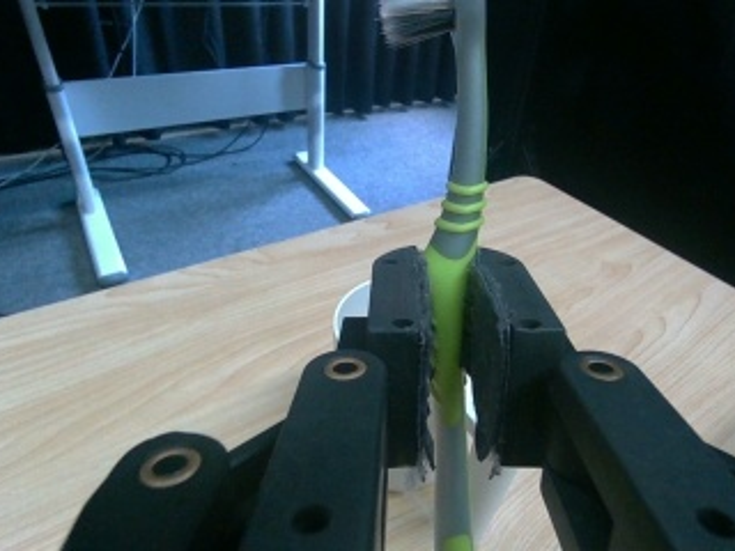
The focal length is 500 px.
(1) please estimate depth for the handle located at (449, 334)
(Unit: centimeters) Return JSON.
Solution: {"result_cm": 10.2}
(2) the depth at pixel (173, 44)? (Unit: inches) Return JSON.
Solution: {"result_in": 69.9}
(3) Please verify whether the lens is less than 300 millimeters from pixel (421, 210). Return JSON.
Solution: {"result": false}
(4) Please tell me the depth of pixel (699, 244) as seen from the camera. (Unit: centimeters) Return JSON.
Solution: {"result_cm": 114.2}
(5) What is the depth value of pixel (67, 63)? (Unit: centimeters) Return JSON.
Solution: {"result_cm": 163.9}
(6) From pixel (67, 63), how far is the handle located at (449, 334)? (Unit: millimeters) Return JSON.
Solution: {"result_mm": 1944}
